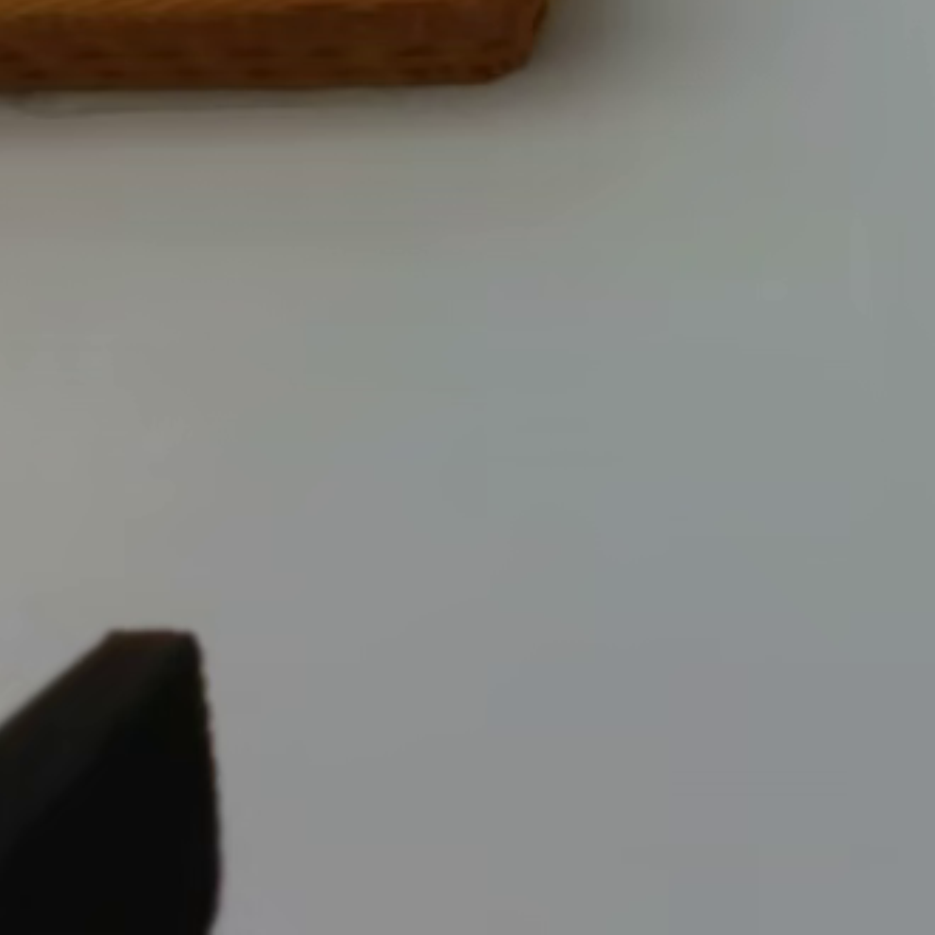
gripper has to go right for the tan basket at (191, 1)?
No.
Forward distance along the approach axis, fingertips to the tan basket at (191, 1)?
381 mm.
